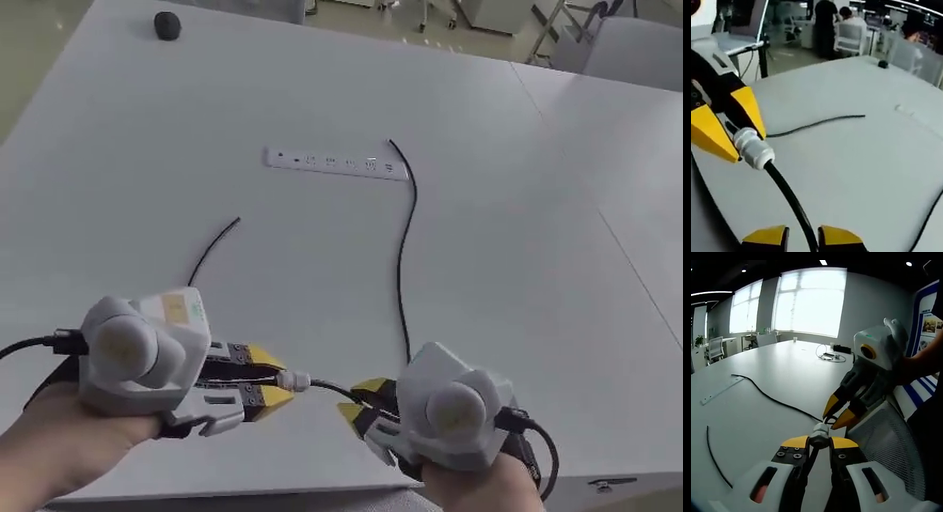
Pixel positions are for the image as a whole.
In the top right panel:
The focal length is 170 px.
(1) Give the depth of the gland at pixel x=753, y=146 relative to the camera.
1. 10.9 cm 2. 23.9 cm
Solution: 1
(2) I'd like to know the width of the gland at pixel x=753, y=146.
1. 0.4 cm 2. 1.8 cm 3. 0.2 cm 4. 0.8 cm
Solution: 2
